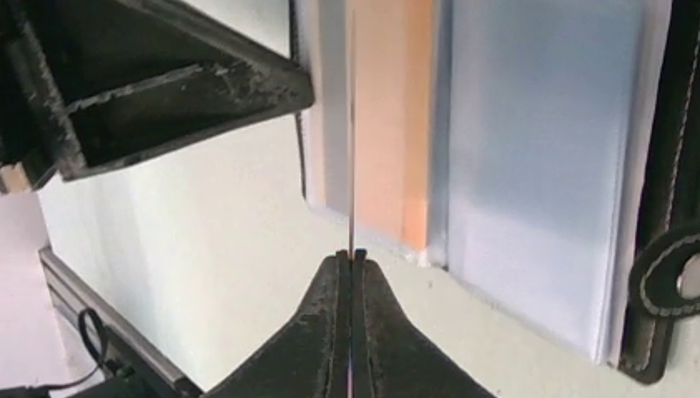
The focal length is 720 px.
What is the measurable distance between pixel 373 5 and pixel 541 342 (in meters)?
0.11

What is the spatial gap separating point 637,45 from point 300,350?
0.10 meters

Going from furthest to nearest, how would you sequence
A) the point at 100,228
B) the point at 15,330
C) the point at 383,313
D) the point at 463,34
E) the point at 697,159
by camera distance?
the point at 15,330 → the point at 100,228 → the point at 463,34 → the point at 697,159 → the point at 383,313

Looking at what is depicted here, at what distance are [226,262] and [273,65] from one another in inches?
7.15

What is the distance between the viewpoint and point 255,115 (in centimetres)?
24.7

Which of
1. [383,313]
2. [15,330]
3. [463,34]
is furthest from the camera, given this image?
[15,330]

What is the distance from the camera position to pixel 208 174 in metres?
0.38

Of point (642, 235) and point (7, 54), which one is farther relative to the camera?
point (7, 54)

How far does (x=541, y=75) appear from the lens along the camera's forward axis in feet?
0.57

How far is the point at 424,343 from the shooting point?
9.7 cm

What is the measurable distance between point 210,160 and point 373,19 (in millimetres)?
181

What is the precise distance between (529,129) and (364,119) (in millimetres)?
66

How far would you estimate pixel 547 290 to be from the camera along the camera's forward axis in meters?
0.20

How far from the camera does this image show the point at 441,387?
8.2cm

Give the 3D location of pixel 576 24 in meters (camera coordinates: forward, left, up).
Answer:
(0.164, -0.052, 0.040)

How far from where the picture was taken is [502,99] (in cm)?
18.7

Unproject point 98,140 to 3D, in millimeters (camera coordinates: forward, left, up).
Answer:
(240, 84, 19)

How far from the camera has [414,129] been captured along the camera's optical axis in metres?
0.22

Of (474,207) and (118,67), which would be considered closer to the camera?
(474,207)

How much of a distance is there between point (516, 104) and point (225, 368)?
32.3cm

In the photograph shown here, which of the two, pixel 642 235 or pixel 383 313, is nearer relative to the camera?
pixel 383 313

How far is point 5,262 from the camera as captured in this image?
802 mm

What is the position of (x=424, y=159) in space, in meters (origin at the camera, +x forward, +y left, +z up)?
(0.218, -0.023, 0.012)
